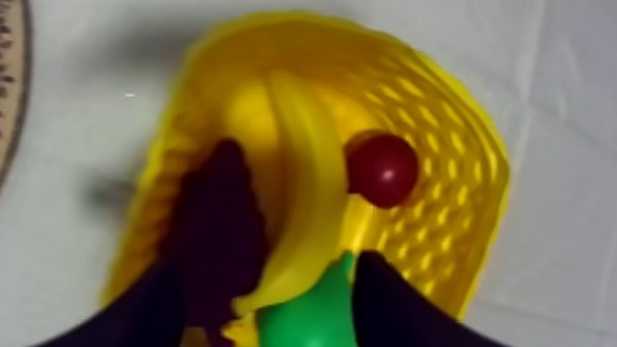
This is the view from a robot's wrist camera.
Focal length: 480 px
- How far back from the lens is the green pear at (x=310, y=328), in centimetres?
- about 26 centimetres
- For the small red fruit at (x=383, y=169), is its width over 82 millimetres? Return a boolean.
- false
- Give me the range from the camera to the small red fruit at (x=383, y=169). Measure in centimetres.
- about 28 centimetres
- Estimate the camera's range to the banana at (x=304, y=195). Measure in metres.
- about 0.27 metres
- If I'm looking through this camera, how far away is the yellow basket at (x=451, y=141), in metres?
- about 0.26 metres
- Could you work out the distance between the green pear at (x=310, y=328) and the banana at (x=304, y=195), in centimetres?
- about 8 centimetres
